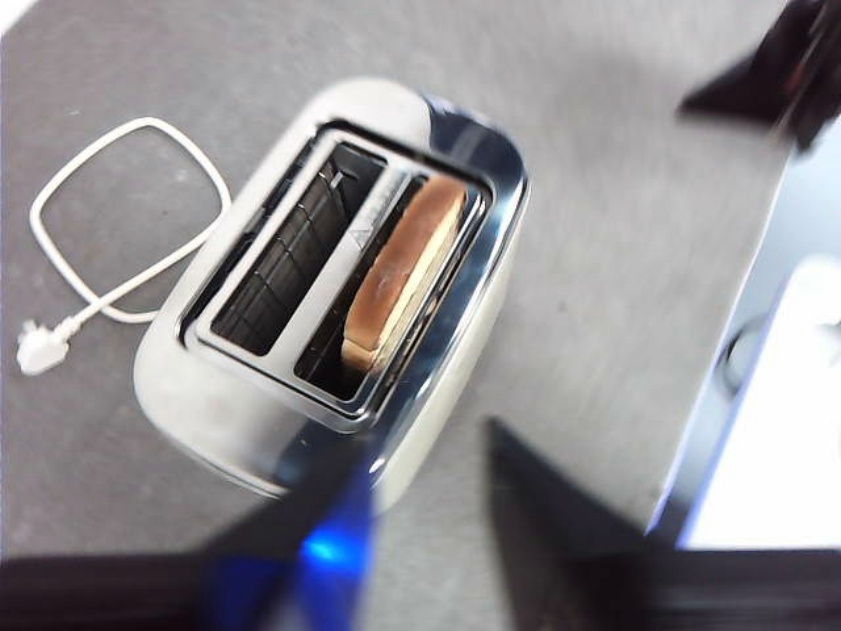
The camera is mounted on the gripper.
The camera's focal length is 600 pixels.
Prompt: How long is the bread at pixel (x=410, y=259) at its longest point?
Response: approx. 11.9 cm

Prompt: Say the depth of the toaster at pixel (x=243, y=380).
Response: approx. 32.0 cm

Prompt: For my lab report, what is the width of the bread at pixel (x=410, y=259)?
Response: approx. 3.2 cm

